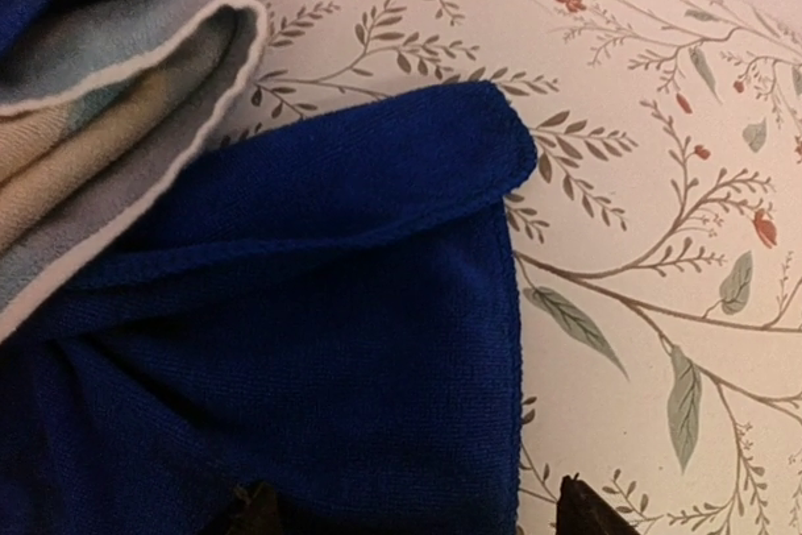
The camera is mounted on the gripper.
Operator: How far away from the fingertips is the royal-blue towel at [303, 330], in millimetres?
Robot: 50 millimetres.
